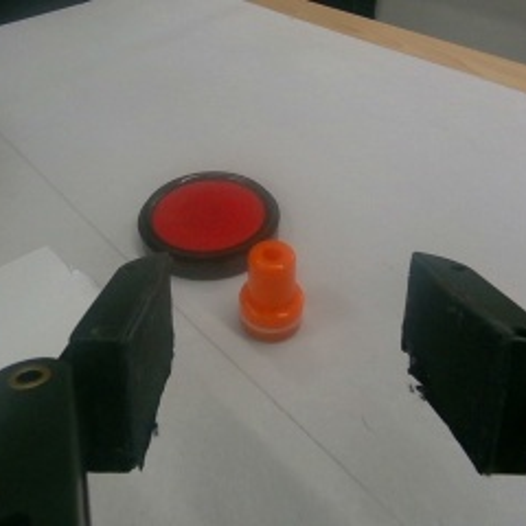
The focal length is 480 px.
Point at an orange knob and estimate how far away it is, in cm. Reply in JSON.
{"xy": [272, 299], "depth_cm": 18.2}
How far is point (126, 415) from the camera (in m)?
0.07
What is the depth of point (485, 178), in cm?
26.8
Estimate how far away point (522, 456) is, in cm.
7.3
